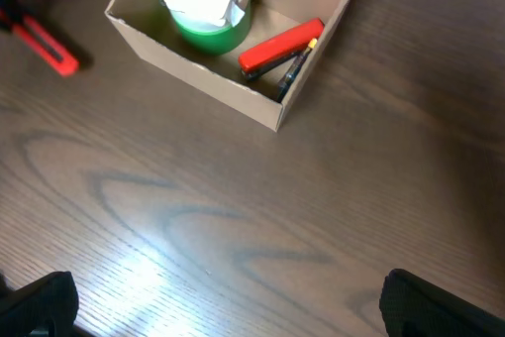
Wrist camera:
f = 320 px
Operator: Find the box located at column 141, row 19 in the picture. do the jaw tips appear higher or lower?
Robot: The jaw tips are lower in the picture.
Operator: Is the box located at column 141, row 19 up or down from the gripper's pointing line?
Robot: Go up.
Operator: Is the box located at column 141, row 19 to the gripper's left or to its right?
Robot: Left, I think.
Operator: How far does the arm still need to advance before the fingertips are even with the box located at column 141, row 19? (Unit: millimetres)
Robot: 315 mm in the pointing direction.
